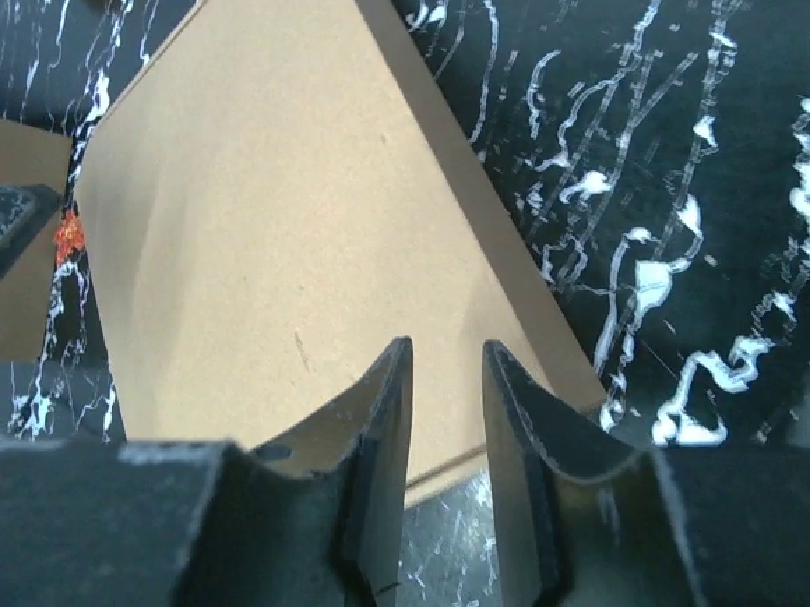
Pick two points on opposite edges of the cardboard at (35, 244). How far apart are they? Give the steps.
True size ~ 18.3 cm
Edges: (35, 129), (35, 359)
Size in pixels = 359 - 129 = 230 px
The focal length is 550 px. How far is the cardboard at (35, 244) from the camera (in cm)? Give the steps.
Depth = focal length * true size / size in pixels = 550 * 18.3 / 230 = 43.8 cm
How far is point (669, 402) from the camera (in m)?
0.209
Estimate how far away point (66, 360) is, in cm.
42.2
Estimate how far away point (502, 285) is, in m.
0.178
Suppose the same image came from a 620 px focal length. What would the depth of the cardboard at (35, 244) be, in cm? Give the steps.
Depth = focal length * true size / size in pixels = 620 * 18.3 / 230 = 49.3 cm
